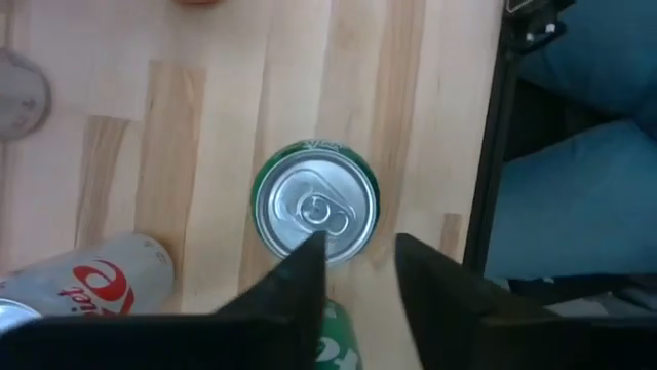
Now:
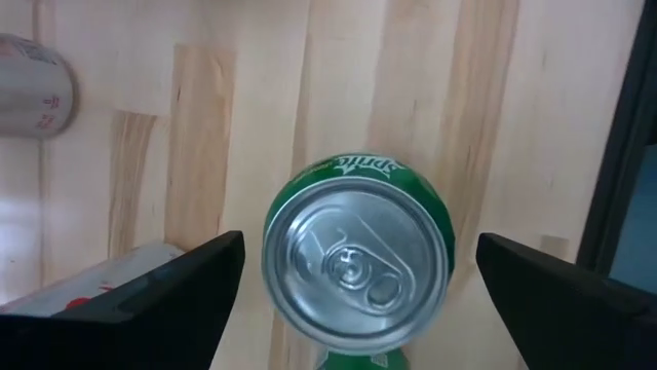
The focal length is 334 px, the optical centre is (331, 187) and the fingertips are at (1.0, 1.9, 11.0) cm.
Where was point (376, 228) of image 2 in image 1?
[332, 183]
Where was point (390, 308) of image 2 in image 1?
[341, 235]
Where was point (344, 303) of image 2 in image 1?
[311, 233]
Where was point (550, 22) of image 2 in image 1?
[442, 61]
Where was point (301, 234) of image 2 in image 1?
[282, 189]
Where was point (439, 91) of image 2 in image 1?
[368, 107]
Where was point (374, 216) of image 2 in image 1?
[330, 175]
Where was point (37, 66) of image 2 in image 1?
[18, 72]
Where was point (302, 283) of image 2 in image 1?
[282, 221]
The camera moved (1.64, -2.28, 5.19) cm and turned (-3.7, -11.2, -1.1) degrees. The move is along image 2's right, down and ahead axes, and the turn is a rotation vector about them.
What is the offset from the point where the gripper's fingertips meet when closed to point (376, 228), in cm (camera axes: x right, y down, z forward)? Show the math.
Match in image 1: (332, 183)
Lens distortion: small
With the camera's turn undone = (332, 183) rotated by (3.7, 11.2, 1.1) degrees = (399, 162)
Disparity in y = 162 - 228 = -66 px
Pixels from centre = 162 - 187 = -25 px
Depth = (focal length * move down - pixels from centre * move ahead) / disparity = (334 * (-2.28) - (-25) * 5.19) / (-66) = (-761.52 - (-129.75)) / (-66) = -631.77 / (-66) = 9.6 cm
Right of the camera = (x - centre x) * depth / focal length = (376 - 331) * 9.6 / 334 = 1.3 cm
Down from the camera = (y - centre y) * depth / focal length = (228 - 187) * 9.6 / 334 = 1.2 cm
Offset = (right, down, depth) - fingertips = (1.3, 1.2, 9.6) - (1.0, 1.9, 11.0) = (0.3, -0.7, -1.4) cm
Between the fingers? maybe
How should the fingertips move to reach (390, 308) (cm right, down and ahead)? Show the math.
Match in image 1: (341, 235)
Lens distortion: small
With the camera's turn undone = (341, 235) rotated by (3.7, 11.2, 1.1) degrees = (407, 215)
Disparity in y = 215 - 308 = -93 px
Pixels from centre = 215 - 187 = 28 px
Depth = (focal length * move down - pixels from centre * move ahead) / disparity = (334 * (-2.28) - 28 * 5.19) / (-93) = (-761.52 - 145.32) / (-93) = -906.84 / (-93) = 9.8 cm
Right of the camera = (x - centre x) * depth / focal length = (390 - 331) * 9.8 / 334 = 1.7 cm
Down from the camera = (y - centre y) * depth / focal length = (308 - 187) * 9.8 / 334 = 3.6 cm
Offset = (right, down, depth) - fingertips = (1.7, 3.6, 9.8) - (1.0, 1.9, 11.0) = (0.7, 1.7, -1.2) cm
Between the fingers? maybe
